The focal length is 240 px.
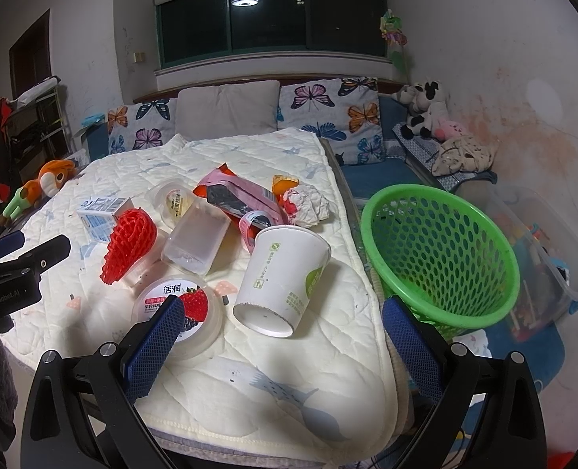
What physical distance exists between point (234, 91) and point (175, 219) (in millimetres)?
1085

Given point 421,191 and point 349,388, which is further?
point 421,191

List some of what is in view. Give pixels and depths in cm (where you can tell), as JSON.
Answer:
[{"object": "clear storage bin", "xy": [539, 250]}, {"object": "cup", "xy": [286, 278], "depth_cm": 18.4}, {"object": "green basket", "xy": [440, 250], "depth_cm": 41.7}, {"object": "yogurt tub", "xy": [196, 306], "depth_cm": 20.5}]

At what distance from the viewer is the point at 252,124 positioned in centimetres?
113.0

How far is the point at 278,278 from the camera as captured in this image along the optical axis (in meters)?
0.182

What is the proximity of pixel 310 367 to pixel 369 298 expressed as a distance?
9.1cm

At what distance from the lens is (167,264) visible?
263 millimetres

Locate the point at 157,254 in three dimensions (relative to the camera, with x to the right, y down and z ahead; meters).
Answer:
(-0.158, 0.025, 0.263)

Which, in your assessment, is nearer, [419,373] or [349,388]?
[419,373]

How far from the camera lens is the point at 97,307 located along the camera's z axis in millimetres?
211

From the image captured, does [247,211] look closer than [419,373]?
No

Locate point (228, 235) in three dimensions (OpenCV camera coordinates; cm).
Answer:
(-7.8, 0.2, 30.7)

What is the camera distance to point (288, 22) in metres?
1.457

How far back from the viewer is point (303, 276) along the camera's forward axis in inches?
7.53

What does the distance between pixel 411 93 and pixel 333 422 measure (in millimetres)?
1484

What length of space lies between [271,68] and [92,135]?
4.845 feet

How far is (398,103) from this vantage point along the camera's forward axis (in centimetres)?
116.4

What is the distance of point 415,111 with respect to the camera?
1.115 metres
